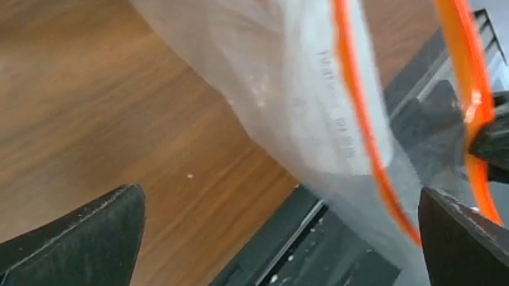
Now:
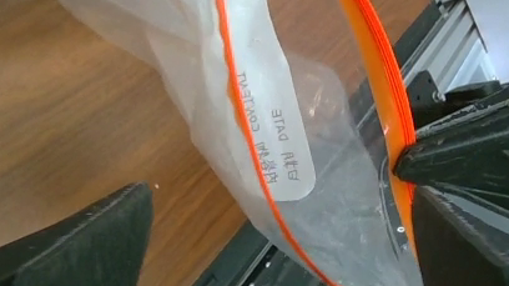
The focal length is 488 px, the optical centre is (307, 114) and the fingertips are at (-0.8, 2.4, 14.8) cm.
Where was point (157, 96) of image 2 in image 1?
[194, 90]
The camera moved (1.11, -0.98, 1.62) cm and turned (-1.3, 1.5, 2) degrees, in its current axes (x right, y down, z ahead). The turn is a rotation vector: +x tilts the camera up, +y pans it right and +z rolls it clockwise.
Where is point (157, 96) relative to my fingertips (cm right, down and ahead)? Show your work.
In image 1: (194, 90)
Lens distortion: small
With the camera's turn undone = (194, 90) rotated by (1.3, -1.5, -2) degrees = (179, 83)
Parallax in x = 179 - 157 = 22 px
Pixels from centre = 179 - 307 = -128 px
Depth = (focal length * move right - pixels from centre * move ahead) / parallax = (488 * 1.11 - (-128) * 1.62) / 22 = (541.68 - (-207.36)) / 22 = 749.04 / 22 = 34.0 cm
Right of the camera = (x - centre x) * depth / focal length = (157 - 307) * 34.0 / 488 = -10.5 cm
Down from the camera = (y - centre y) * depth / focal length = (96 - 114) * 34.0 / 488 = -1.3 cm
Offset = (right, down, depth) - fingertips = (-10.5, -1.3, 34.0) - (-0.8, 2.4, 14.8) = (-9.7, -3.7, 19.2) cm
Would the fingertips close on that exact spot? no
